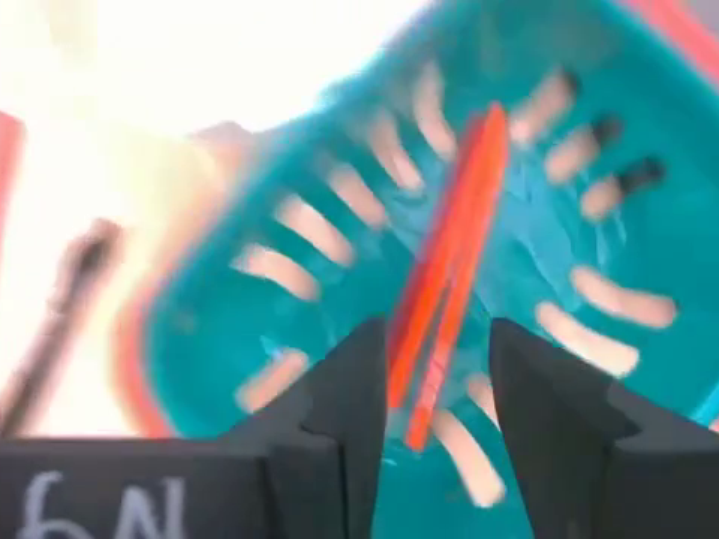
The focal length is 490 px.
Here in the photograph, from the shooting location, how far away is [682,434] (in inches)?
2.32

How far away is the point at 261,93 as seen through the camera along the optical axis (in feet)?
0.817

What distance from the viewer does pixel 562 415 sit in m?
0.072

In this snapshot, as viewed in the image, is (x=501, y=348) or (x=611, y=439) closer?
(x=611, y=439)

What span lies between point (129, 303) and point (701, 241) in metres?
0.268

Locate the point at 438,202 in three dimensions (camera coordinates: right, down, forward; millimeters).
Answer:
(39, -33, 239)

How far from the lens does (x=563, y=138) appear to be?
23.0 centimetres

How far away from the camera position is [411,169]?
239 millimetres

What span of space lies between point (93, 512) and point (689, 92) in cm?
20.6

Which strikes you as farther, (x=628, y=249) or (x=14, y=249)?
(x=14, y=249)

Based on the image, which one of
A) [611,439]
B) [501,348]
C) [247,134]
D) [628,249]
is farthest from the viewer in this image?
[247,134]

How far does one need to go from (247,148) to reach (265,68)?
0.042 metres

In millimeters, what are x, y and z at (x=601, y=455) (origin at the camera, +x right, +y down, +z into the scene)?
(32, 25, 62)

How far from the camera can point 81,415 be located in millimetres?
257

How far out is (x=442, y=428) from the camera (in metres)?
0.237

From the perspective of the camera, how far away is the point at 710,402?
0.161 metres

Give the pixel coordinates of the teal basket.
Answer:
(685, 225)
